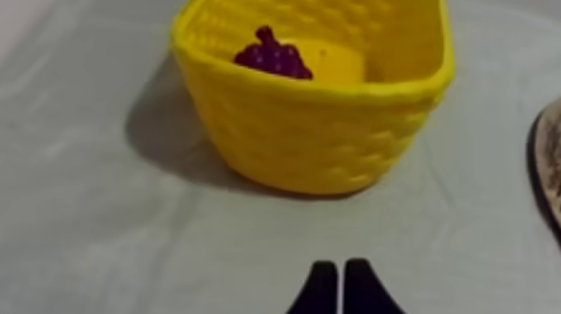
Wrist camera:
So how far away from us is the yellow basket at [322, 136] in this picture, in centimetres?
31.5 cm

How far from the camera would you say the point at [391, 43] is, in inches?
18.4 in

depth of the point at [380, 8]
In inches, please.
18.5 in

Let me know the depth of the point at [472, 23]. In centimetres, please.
57.0 cm

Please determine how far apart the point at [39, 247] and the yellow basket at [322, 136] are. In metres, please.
0.222 m

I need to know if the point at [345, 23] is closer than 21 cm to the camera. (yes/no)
no

